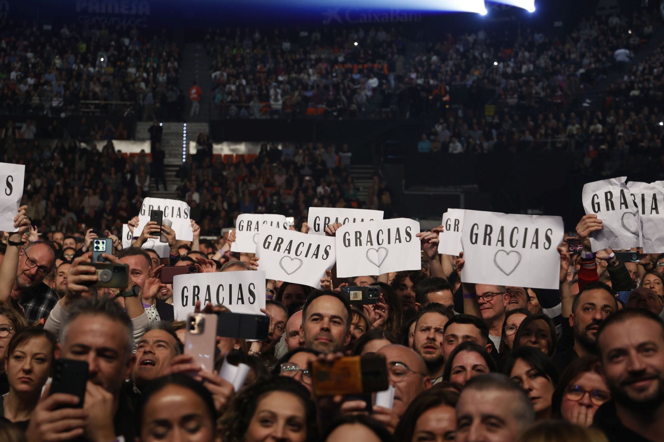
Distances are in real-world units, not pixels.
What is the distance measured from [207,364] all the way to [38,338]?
1400mm

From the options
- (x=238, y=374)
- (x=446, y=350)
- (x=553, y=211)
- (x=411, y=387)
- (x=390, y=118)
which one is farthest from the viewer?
(x=390, y=118)

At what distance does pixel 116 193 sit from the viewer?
19859mm

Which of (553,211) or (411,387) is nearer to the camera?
(411,387)

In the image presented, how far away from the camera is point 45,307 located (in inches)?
242

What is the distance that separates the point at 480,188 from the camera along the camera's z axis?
66.5 ft

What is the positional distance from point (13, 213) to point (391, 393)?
4357 millimetres

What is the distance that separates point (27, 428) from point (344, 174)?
18.3 metres

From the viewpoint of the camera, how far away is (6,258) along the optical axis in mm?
5543

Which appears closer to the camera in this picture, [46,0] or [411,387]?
[411,387]

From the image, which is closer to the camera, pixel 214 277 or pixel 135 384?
pixel 135 384

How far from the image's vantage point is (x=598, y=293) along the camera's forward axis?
4879 mm

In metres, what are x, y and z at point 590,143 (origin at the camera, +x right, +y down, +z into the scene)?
(6.65, -1.99, 20.62)

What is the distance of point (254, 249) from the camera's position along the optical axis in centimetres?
834

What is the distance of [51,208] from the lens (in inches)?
734

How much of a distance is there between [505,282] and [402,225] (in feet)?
5.56

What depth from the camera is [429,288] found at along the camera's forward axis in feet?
20.5

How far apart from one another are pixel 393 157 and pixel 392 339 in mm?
17471

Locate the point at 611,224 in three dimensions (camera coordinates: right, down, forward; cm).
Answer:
(212, 3, 607)

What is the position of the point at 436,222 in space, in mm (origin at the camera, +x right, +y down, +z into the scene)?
(2619, 39, 20094)

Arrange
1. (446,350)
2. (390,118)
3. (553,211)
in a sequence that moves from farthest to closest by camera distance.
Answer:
(390,118)
(553,211)
(446,350)

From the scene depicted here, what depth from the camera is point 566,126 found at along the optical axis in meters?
22.0

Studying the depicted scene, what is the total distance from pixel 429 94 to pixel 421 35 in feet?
28.9
